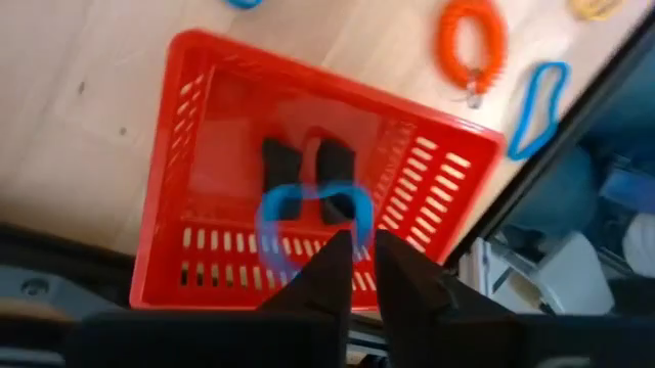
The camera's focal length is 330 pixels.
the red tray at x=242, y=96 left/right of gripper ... left
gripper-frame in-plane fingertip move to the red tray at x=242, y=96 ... left: 54 mm, up: 42 mm
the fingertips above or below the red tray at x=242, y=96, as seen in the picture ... below
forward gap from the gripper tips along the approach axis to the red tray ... 72 mm
